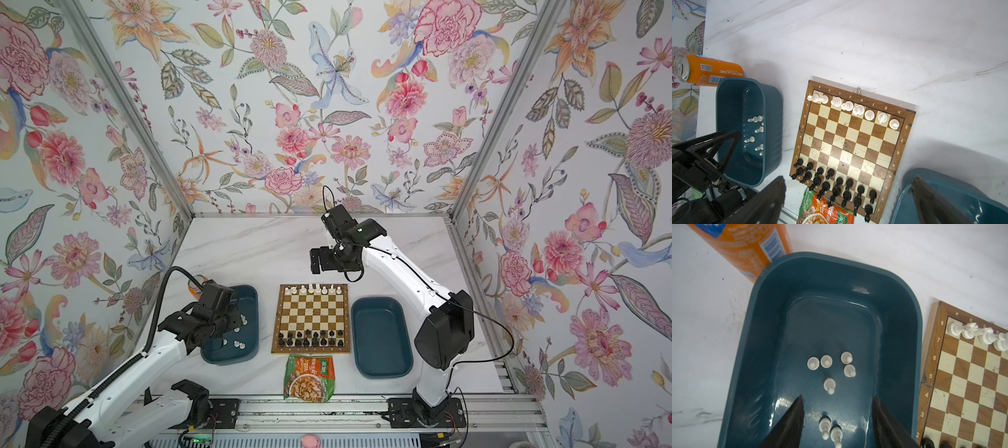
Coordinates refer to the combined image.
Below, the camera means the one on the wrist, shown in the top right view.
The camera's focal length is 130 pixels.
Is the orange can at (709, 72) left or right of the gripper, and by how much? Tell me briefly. Roughly 12.5 inches left for the orange can at (709, 72).
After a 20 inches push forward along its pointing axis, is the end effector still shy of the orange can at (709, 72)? no
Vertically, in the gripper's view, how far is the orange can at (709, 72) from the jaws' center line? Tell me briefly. Approximately 1.0 inches up.
